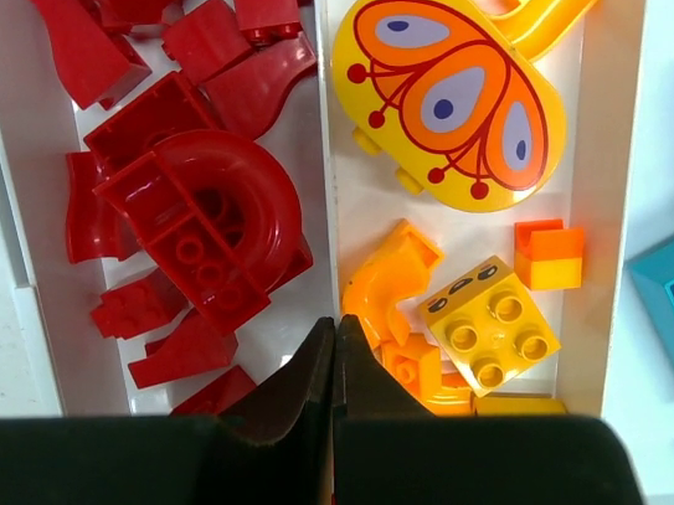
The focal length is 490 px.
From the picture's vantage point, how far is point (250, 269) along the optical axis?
0.124 m

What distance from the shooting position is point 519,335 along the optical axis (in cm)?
14.3

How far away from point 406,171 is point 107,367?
0.115 meters

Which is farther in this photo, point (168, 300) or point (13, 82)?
point (168, 300)

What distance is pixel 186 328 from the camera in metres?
0.144

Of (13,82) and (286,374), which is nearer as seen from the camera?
(286,374)

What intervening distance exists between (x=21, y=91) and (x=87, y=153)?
20 millimetres

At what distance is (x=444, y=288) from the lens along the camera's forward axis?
155 mm

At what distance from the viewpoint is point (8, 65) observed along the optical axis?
12.1cm

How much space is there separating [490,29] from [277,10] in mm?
52

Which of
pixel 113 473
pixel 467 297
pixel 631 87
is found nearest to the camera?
pixel 113 473

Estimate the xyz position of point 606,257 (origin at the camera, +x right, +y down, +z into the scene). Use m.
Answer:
(0.075, 0.001, 0.133)

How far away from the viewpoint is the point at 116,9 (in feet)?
0.394

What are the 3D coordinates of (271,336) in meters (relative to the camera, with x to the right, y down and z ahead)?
(-0.022, 0.029, 0.166)

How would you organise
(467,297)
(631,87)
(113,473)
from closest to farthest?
(113,473), (631,87), (467,297)

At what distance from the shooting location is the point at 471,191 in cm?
11.3

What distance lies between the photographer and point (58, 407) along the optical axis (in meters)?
0.140

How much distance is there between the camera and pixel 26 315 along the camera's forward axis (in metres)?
0.132

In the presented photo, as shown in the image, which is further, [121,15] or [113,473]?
[121,15]

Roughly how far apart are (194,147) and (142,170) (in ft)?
0.044

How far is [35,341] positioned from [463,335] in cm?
12.0

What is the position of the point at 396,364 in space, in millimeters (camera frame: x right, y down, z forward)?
(18, 35, 150)

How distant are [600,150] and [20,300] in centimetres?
16.1
